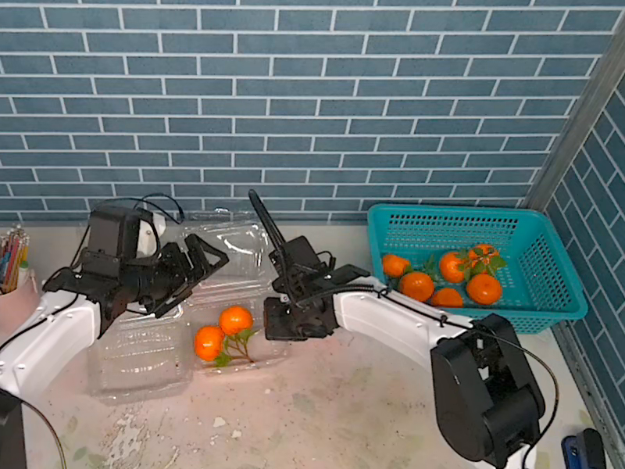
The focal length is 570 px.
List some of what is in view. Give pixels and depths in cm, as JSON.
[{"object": "orange middle container", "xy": [451, 263], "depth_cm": 109.8}, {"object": "orange middle container", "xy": [484, 252], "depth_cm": 110.3}, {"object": "orange back container", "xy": [483, 288], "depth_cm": 107.6}, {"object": "teal plastic basket", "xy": [539, 291], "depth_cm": 108.4}, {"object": "pink pen cup", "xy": [3, 309], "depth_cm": 100.9}, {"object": "blue stapler", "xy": [584, 451], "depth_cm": 87.5}]
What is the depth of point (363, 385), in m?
0.995
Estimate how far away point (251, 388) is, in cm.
99.0
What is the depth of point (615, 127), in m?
0.994
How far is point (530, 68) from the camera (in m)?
1.003
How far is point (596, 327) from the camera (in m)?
1.037
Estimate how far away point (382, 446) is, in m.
0.925
